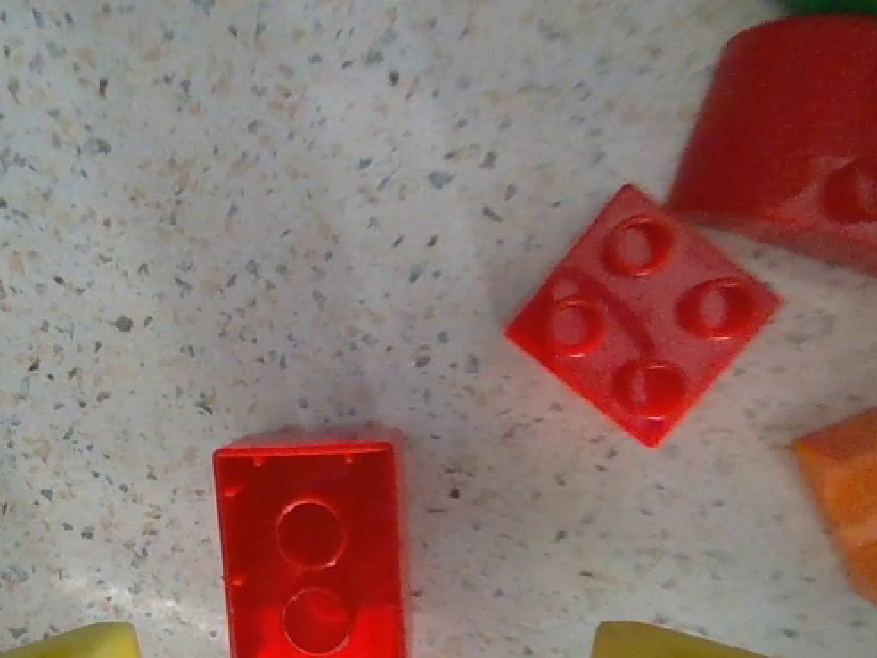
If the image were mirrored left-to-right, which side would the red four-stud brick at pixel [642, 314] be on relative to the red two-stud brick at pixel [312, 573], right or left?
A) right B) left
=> B
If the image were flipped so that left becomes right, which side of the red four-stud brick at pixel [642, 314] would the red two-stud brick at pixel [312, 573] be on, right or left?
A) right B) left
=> A
